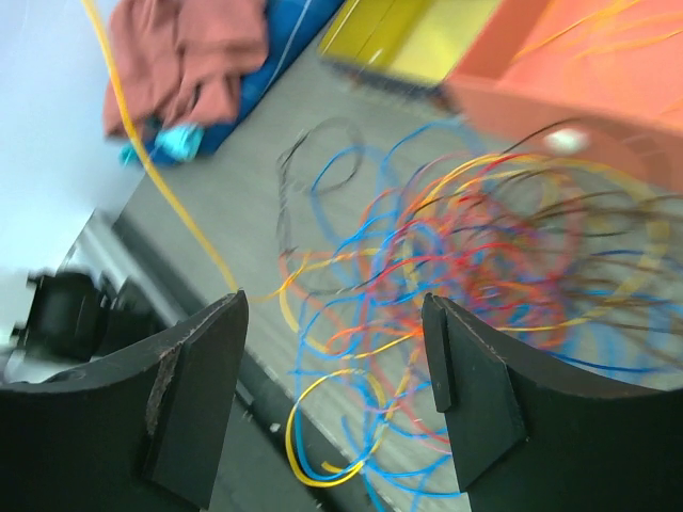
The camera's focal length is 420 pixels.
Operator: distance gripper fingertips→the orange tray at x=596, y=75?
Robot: 0.289 metres
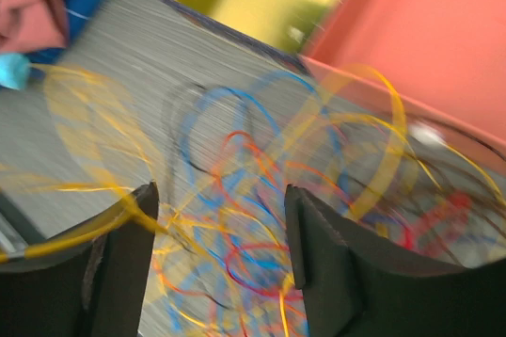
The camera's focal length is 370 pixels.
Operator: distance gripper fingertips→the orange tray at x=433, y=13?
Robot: 0.239 metres
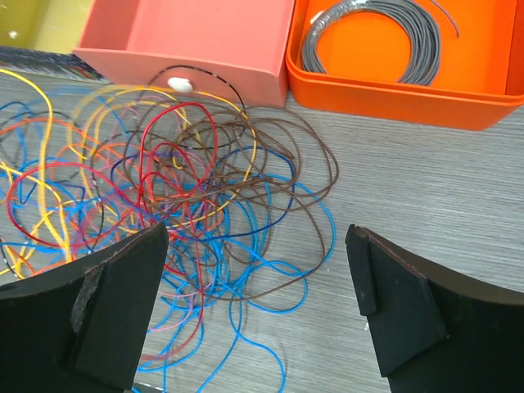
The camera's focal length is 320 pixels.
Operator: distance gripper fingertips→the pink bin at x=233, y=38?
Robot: 0.249 metres
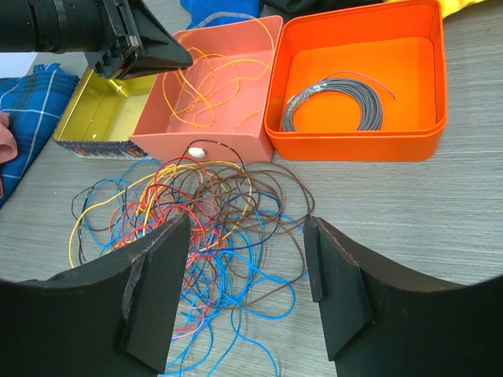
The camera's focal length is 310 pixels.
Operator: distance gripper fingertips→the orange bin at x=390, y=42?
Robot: 0.379 metres
